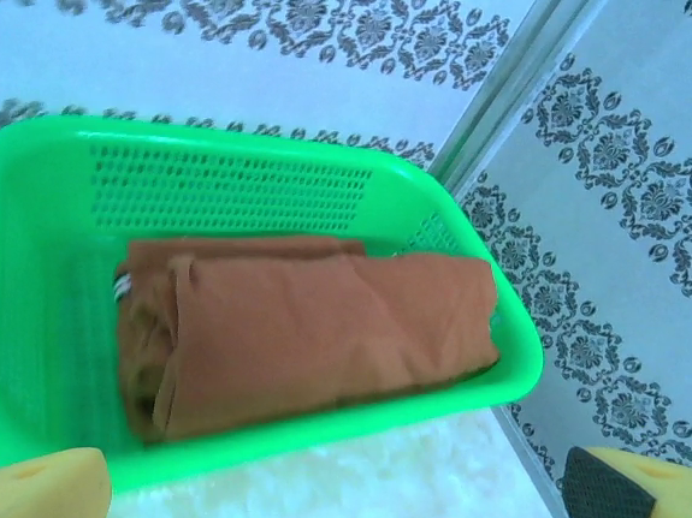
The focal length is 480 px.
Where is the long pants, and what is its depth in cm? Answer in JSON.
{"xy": [314, 331], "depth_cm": 27.7}
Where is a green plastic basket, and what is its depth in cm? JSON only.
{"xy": [350, 421], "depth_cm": 26.6}
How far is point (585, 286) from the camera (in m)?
0.430
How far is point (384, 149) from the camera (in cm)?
49.0
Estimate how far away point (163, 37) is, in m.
0.312
